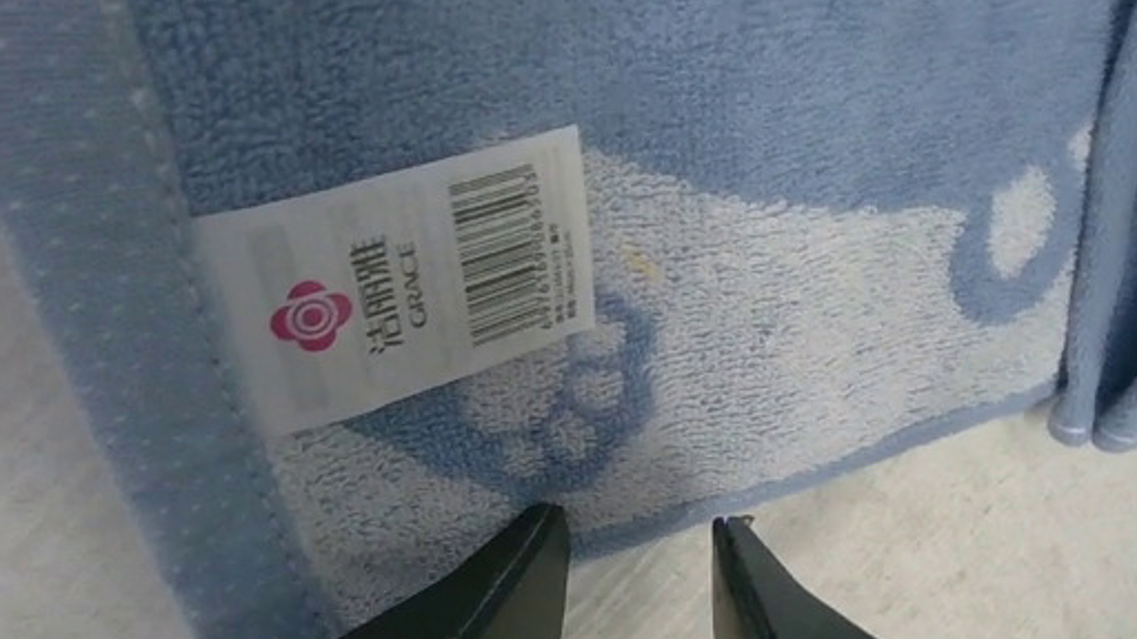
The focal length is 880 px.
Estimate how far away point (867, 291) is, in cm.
15.7
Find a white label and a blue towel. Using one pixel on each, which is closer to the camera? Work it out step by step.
White label: at (374, 289), depth ≈ 11.8 cm
Blue towel: at (942, 156), depth ≈ 15.0 cm
Compare the depths: 11.8 < 15.0
Closer to the camera: white label
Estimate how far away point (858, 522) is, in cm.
19.7
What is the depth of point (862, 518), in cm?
19.7
